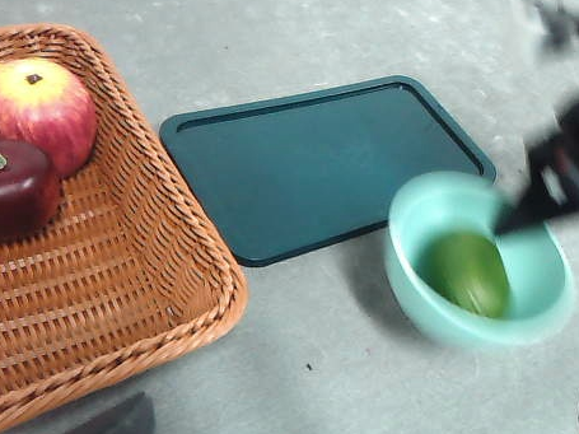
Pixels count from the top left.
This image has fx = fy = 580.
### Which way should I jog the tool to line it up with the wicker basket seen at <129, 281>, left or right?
left

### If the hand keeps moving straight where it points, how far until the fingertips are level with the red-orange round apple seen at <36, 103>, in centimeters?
26.8 cm

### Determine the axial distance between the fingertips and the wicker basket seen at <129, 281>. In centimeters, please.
24.4 cm

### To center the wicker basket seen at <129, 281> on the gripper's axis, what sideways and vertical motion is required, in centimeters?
left 15.7 cm and down 7.0 cm

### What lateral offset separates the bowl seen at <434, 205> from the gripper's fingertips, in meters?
right 0.045 m

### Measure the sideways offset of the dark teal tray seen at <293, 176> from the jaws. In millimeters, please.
left 64 mm

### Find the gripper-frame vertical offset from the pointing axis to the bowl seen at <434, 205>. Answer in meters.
down 0.031 m

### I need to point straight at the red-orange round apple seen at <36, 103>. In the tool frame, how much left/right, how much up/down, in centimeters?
left 20.8 cm and up 4.0 cm

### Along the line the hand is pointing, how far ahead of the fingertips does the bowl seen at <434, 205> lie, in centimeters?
29.3 cm

